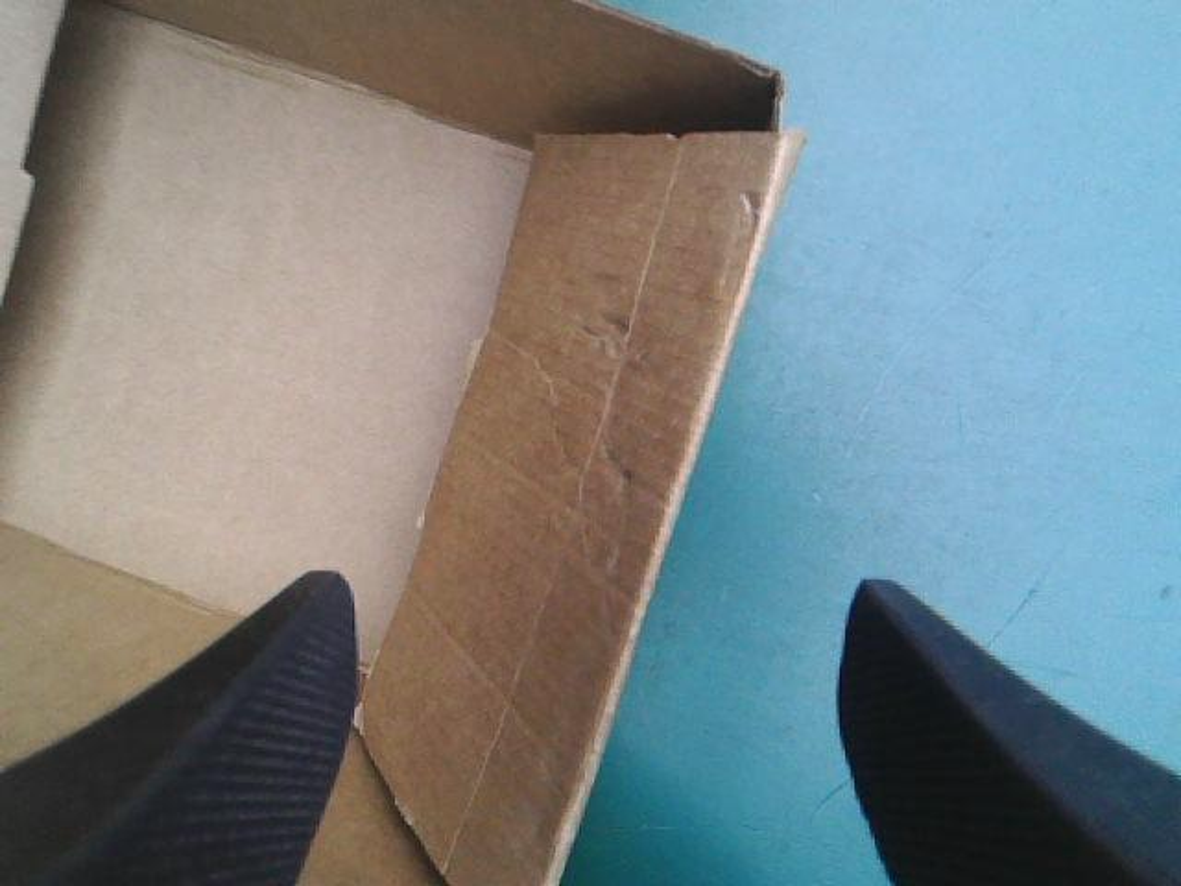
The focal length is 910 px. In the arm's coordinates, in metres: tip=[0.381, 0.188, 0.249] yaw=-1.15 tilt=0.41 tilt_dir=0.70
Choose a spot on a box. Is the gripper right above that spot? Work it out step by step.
Box: at (379, 285)
Going straight down, the gripper lands at: (652, 521)
Gap right in the picture ≈ -0.085 m
Gap up in the picture ≈ 0.071 m
Picture right, in the arm's axes = (cos(yaw), sin(yaw)) = (cos(-1.15), sin(-1.15)) = (0.408, -0.913)
Picture up, in the arm's axes = (-sin(yaw), cos(yaw)) = (0.913, 0.408)
Move = gap right × picture right + gap up × picture up = -0.085 × (0.408, -0.913) + 0.071 × (0.913, 0.408) = (0.030, 0.107) m
Target = tip + move = (0.381, 0.188) + (0.030, 0.107) = (0.411, 0.295) m
Length of the move = √(0.030² + 0.107²) = 0.111 m
Lined up (within 0.02 m)? 0.111 ≥ 0.02, so no
